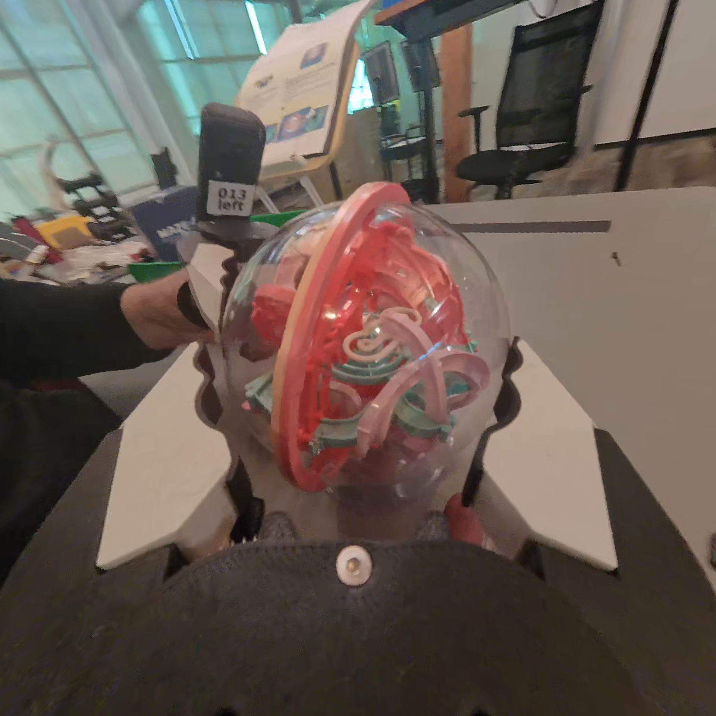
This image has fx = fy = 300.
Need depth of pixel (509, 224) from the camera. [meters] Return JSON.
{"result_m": 0.538}

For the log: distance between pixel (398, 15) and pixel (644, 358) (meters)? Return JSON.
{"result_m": 1.945}

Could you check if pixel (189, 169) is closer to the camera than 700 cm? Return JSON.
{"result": true}

